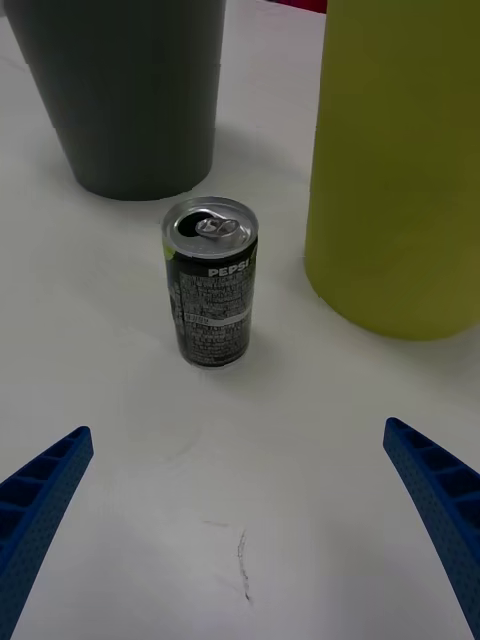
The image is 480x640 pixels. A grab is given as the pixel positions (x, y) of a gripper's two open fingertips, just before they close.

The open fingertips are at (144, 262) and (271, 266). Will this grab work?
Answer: Yes

